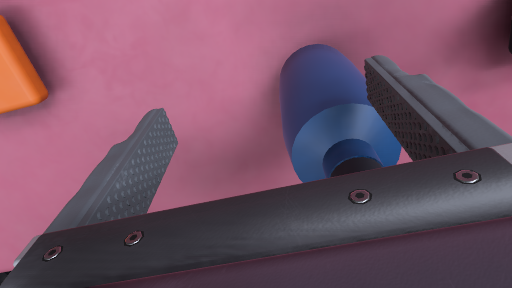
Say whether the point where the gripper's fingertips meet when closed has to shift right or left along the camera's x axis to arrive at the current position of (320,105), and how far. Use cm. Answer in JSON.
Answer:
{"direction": "right", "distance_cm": 3.6}

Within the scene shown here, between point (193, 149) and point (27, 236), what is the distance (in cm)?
29.5

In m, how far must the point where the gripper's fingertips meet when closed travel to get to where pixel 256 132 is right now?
0.203

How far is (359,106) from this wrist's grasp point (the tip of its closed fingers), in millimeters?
61

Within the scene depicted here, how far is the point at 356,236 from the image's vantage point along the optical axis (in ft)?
0.194

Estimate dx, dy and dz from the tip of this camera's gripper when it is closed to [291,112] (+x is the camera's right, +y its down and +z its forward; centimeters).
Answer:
(2.1, 0.0, 5.2)

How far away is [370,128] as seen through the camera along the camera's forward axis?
20.4 cm

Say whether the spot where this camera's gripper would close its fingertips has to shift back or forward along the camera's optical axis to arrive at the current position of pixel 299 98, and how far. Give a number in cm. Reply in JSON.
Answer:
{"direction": "forward", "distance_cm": 5.2}

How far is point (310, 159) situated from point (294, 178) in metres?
0.206

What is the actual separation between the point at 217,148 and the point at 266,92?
92 mm

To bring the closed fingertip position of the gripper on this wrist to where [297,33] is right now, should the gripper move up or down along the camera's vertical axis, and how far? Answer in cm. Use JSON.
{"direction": "up", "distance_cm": 8.9}

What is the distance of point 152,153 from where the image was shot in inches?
6.33

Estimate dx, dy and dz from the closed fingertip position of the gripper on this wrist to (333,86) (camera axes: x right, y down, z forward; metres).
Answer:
(0.048, -0.016, 0.039)

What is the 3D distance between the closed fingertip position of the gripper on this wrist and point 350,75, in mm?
90

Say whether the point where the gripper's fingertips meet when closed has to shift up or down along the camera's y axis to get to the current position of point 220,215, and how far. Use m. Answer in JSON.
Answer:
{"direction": "down", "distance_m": 0.038}

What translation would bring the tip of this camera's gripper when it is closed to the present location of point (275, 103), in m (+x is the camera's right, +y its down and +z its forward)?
(0.017, -0.023, 0.185)

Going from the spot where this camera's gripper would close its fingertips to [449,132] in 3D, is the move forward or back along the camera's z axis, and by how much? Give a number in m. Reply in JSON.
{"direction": "back", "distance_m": 0.087}

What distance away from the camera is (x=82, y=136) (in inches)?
15.57

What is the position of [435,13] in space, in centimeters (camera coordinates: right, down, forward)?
(17.4, -12.6, 32.0)

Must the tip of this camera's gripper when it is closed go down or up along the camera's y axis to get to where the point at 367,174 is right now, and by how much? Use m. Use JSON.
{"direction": "down", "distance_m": 0.029}
